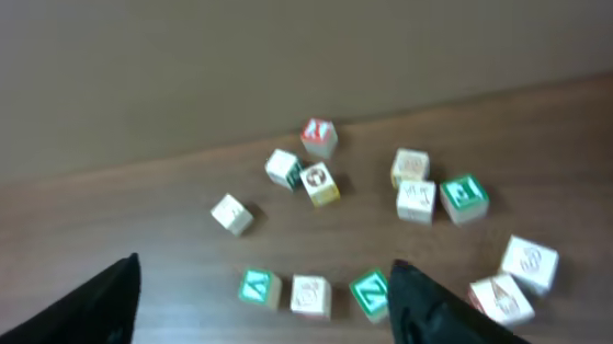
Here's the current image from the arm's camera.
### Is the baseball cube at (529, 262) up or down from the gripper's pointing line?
down

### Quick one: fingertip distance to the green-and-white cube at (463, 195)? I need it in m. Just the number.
0.282

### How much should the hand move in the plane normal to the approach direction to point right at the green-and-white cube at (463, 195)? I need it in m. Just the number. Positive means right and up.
0.176, -0.099

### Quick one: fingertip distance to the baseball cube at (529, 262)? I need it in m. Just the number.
0.275

